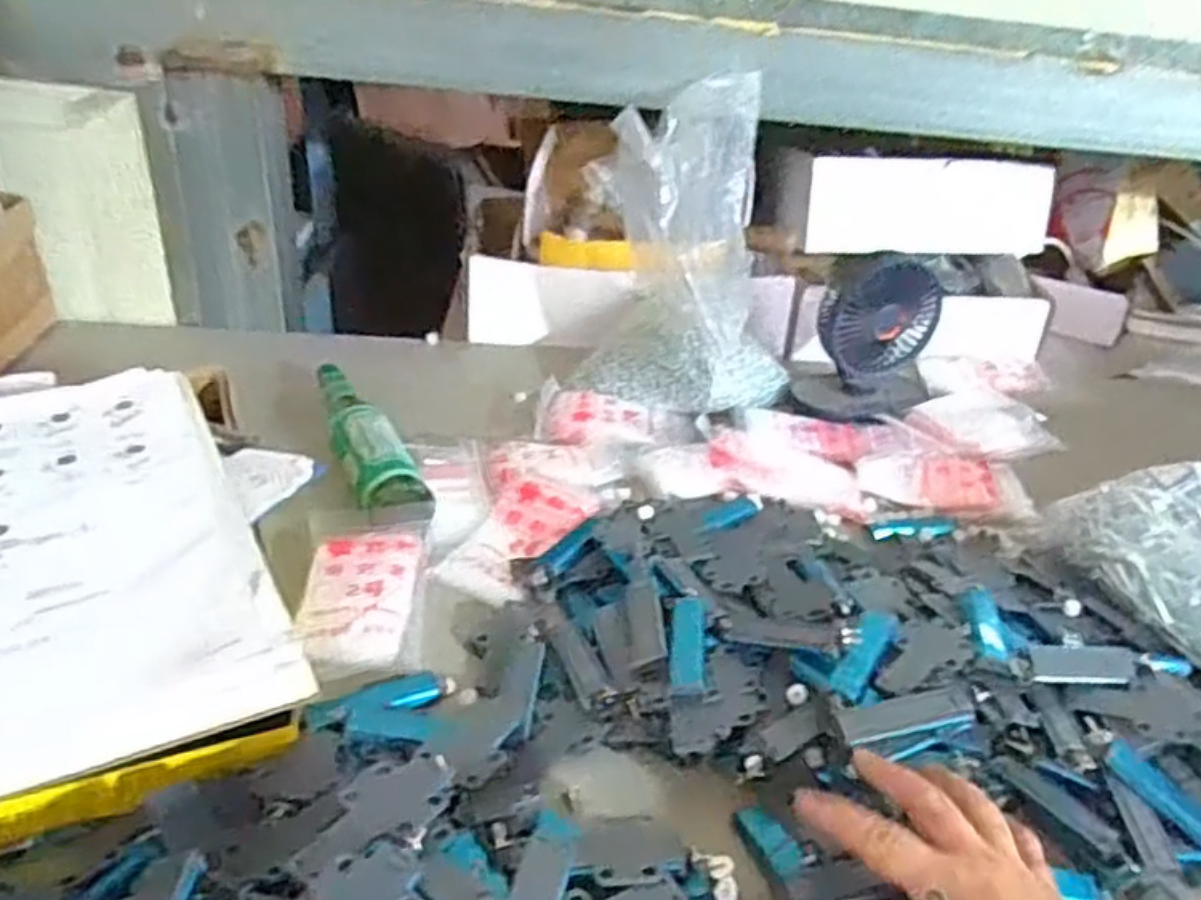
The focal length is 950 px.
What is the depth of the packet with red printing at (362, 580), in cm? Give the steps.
Opposite edges: (371, 509), (343, 677)
True size ≈ 11.3 cm
Size in pixels = √((371 − 343)² + (677 − 509)²) = 170 px
Distance from the camera = focal length × true size / size in pixels = 950 × 11.3 / 170 = 63.1 cm
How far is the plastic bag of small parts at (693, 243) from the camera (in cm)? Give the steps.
Opposite edges: (691, 84), (719, 412)
True size ≈ 29.8 cm
Size in pixels = √((719 − 691)² + (412 − 84)²) = 329 px
Distance from the camera = focal length × true size / size in pixels = 950 × 29.8 / 329 = 86.0 cm
